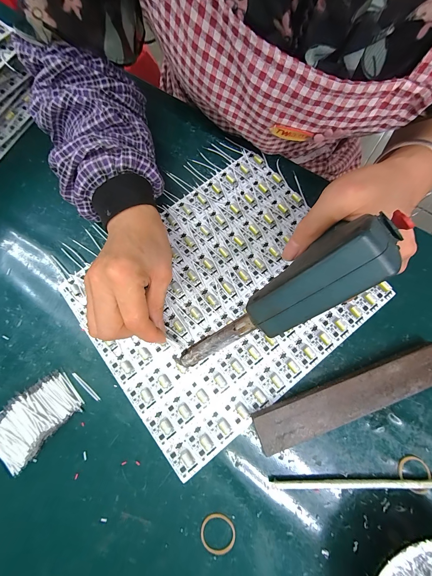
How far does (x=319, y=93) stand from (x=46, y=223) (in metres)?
0.318

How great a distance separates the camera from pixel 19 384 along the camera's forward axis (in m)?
0.246

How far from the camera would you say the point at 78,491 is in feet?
0.723

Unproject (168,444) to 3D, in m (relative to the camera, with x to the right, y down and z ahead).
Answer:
(-0.046, 0.151, 0.228)

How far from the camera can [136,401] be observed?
0.779 ft

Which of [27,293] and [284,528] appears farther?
[27,293]

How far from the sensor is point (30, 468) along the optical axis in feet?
0.742

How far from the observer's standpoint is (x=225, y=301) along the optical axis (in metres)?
0.259

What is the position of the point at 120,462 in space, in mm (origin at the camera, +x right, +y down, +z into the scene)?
(-91, 167, 225)

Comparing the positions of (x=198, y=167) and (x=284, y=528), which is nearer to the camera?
(x=284, y=528)

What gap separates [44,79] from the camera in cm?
23.9

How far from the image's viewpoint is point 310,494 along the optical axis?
21.7 centimetres

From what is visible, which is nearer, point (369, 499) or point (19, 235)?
point (369, 499)

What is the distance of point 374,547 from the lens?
0.671ft

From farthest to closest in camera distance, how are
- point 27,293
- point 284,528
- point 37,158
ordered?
1. point 37,158
2. point 27,293
3. point 284,528

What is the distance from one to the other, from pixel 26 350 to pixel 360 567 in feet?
1.228

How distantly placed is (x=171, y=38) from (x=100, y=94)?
92 millimetres

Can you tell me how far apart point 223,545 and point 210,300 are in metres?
0.219

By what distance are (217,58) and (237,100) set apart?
35 mm

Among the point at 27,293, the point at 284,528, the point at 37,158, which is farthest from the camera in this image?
the point at 37,158

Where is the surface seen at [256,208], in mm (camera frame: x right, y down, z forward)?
(49, -97, 286)

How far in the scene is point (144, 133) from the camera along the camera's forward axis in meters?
0.263

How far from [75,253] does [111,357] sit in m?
0.131
